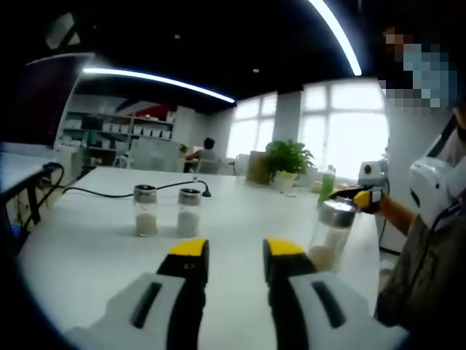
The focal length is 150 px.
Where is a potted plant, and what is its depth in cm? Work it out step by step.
Location: (287, 158)
Endpoints: (268, 174), (304, 144)
Span in pixels = sqrt((304 - 268)**2 + (174 - 144)**2) = 47 px
Physical span ~ 34.7 cm
Depth = focal length * physical span / span in pixels = 150 * 34.7 / 47 = 110.7 cm
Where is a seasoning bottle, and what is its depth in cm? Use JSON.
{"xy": [144, 198], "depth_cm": 22.9}
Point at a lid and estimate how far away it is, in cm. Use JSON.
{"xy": [337, 214], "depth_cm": 16.1}
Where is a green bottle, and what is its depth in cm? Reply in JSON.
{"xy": [329, 176], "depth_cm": 64.4}
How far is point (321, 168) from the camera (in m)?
2.348
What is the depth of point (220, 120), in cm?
494.6
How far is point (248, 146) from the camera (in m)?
3.844
